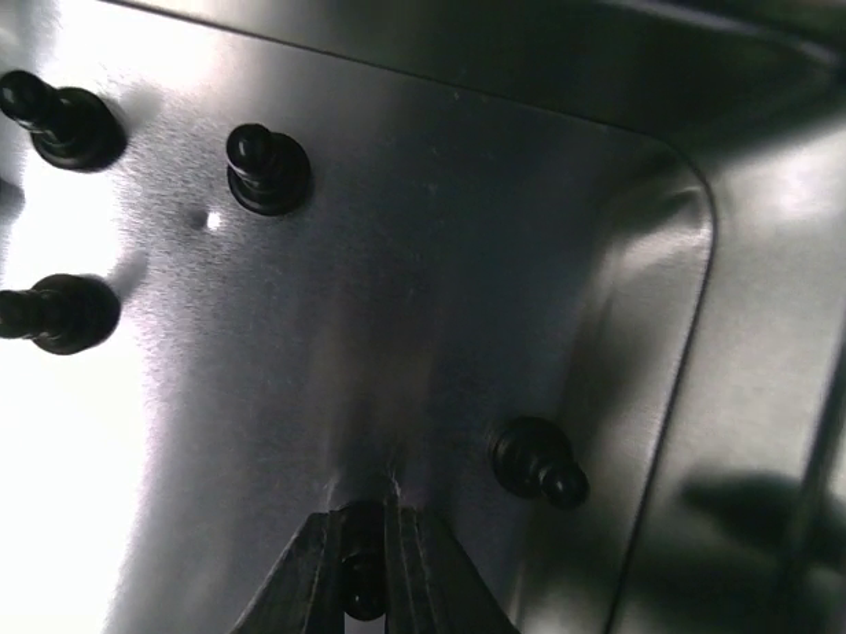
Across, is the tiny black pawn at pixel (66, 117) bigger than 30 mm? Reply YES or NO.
NO

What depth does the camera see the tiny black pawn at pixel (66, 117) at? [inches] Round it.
The tiny black pawn at pixel (66, 117) is at a depth of 4 in.

